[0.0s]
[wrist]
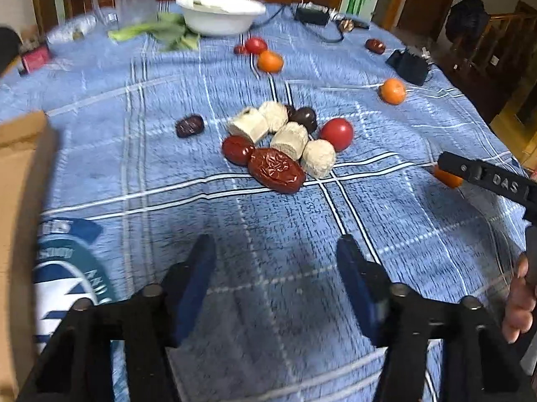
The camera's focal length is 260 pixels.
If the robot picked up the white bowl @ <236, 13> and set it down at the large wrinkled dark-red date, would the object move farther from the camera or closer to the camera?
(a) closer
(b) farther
(a) closer
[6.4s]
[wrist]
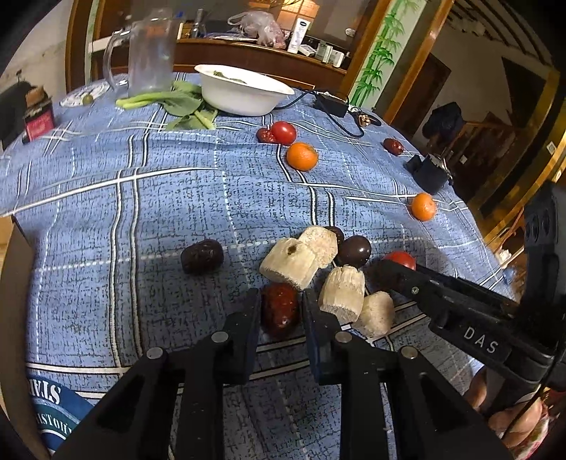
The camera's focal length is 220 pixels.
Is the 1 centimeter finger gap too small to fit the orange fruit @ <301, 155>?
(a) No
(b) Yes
(b) Yes
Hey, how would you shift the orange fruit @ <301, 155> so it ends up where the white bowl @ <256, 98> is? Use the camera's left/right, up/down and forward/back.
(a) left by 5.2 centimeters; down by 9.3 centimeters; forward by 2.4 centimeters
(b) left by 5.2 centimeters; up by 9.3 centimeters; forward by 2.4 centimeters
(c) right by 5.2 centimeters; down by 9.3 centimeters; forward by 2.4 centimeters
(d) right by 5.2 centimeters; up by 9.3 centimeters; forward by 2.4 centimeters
(b) left by 5.2 centimeters; up by 9.3 centimeters; forward by 2.4 centimeters
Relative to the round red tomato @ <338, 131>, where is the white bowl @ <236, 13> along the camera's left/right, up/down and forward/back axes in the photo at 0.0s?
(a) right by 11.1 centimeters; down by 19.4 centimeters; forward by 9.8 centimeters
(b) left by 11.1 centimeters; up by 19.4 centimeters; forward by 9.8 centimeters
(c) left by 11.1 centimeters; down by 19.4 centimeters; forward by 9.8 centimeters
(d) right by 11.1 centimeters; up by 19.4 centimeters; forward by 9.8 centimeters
(b) left by 11.1 centimeters; up by 19.4 centimeters; forward by 9.8 centimeters
